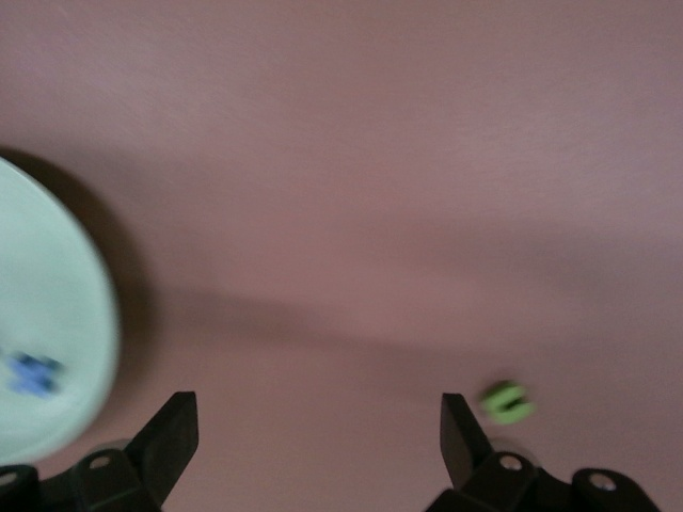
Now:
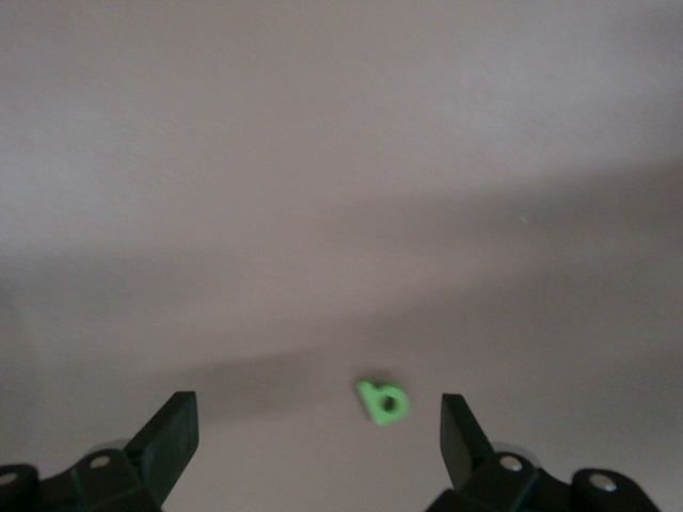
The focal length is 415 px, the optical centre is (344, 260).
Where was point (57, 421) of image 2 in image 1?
[213, 390]
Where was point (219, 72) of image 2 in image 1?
[473, 133]
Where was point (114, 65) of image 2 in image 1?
[383, 100]
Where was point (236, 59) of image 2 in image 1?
[493, 126]
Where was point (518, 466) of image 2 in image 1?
on the gripper
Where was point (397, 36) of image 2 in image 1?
[648, 149]
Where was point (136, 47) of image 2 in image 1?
[408, 90]
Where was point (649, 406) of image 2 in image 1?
out of view
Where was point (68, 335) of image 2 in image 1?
[251, 322]
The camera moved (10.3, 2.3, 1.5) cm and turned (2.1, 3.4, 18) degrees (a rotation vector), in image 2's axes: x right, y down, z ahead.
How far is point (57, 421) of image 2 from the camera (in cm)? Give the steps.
In image 1: (213, 390)
Lens distortion: small
With the camera's turn undone = (213, 390) rotated by (-2.1, -3.4, -18) degrees = (235, 448)
Disparity in x = 235 - 57 = 178 px
Pixels from centre = 235 - 344 = -109 px
Depth = (focal length * move right - pixels from centre * move ahead) / disparity = (415 * 10.3 - (-109) * 1.5) / 178 = (4274.5 - (-163.5)) / 178 = 4438 / 178 = 24.9 cm
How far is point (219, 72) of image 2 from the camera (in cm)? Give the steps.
In image 1: (473, 133)
Lens distortion: small
With the camera's turn undone = (473, 133) rotated by (-2.1, -3.4, -18) degrees = (404, 122)
Disparity in x = 404 - 219 = 185 px
Pixels from centre = 404 - 344 = 60 px
Depth = (focal length * move right - pixels from centre * move ahead) / disparity = (415 * 10.3 - 60 * 1.5) / 185 = (4274.5 - 90) / 185 = 4184.5 / 185 = 22.6 cm
